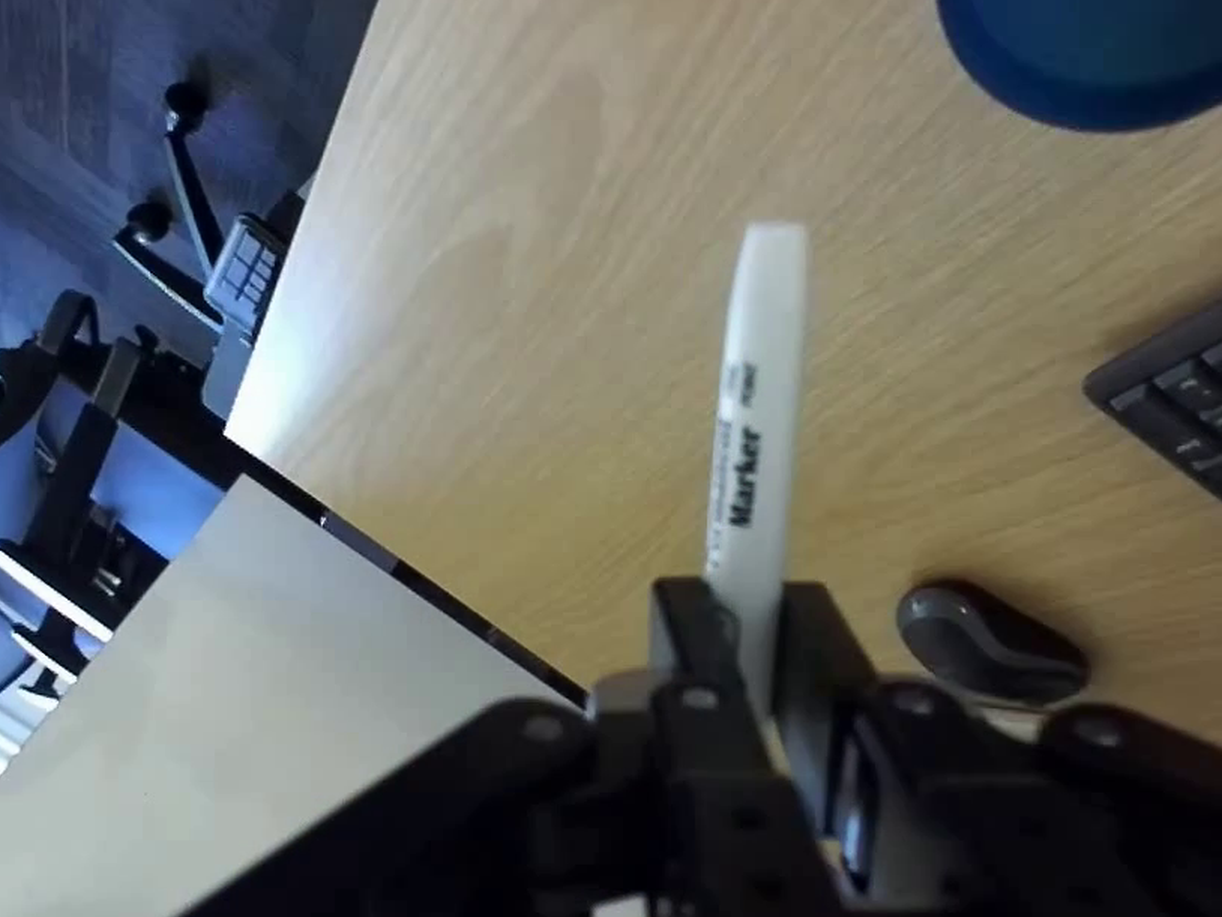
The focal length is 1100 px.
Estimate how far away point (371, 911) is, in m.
0.09
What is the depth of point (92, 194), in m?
2.19
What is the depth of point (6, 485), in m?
1.60
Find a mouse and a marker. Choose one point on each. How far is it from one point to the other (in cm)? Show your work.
Mouse: pixel (987, 640), depth ≈ 55.3 cm
Marker: pixel (761, 441), depth ≈ 15.7 cm
Difference in the image plane ≈ 20.1 cm
Depth difference = 55.3 − 15.7 = 39.6 cm
Distance = √(difference in the image plane² + depth difference²) = √(20.1² + 39.6²) = 44.4 cm
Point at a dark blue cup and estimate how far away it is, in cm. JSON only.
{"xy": [1129, 44], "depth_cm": 25.6}
